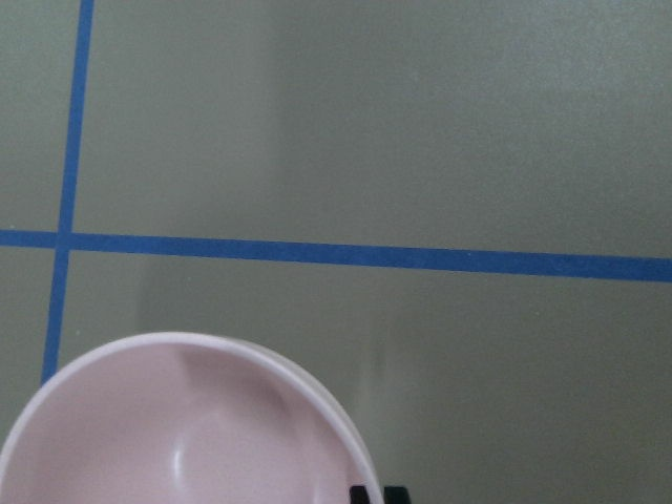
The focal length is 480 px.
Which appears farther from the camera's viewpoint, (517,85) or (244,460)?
(517,85)

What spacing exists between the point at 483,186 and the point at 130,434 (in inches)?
7.25

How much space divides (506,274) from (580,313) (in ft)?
0.12

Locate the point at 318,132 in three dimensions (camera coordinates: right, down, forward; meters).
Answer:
(-0.009, -0.061, 0.251)

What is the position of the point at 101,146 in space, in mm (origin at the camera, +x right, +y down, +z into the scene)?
(-138, -61, 284)

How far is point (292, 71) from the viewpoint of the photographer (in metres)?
0.26

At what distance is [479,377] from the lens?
22.2 cm

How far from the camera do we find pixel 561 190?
0.22m

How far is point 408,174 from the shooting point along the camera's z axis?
0.779 feet

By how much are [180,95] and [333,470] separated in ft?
0.70

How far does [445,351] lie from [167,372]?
123 millimetres

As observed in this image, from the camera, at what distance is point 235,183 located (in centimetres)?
26.0

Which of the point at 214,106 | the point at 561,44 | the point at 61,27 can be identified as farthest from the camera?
the point at 61,27

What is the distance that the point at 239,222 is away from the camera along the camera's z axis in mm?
258

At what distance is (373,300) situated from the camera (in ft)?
0.78

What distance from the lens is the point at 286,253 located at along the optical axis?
249 mm

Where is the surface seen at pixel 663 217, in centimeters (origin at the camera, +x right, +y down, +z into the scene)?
(14.1, -1.4, 20.8)

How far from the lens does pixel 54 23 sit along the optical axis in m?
0.30

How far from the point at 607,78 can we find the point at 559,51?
0.03 m

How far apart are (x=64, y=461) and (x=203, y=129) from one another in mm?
173

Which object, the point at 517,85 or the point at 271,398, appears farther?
the point at 517,85

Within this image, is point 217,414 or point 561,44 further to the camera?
point 561,44

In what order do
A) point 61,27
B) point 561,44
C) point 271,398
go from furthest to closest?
point 61,27, point 561,44, point 271,398
